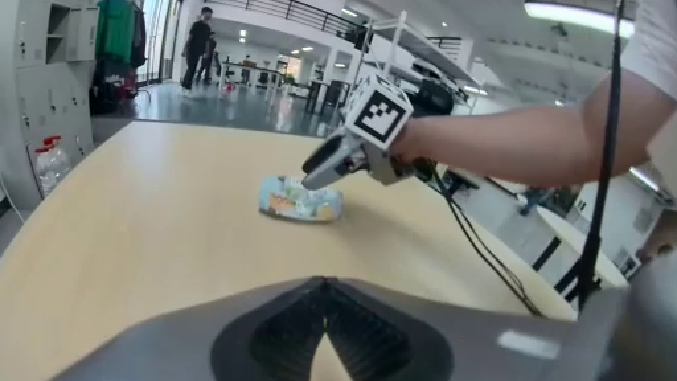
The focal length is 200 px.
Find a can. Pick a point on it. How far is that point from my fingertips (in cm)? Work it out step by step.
Where the fingertips would meet: pixel (332, 274), depth ≈ 11.0 cm
Can: pixel (302, 201), depth ≈ 32.5 cm
Forward = object depth - fingertip depth = 32.5 - 11.0 = 21.5 cm
Right of the fingertips ≈ -3.6 cm
Down from the fingertips ≈ -2.2 cm
Straight-line distance = √(forward² + right² + down²) = √(21.5² + (-3.6)² + (-2.2)²) = 21.9 cm
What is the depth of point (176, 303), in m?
0.162
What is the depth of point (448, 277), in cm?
28.5
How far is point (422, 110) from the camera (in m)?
1.118
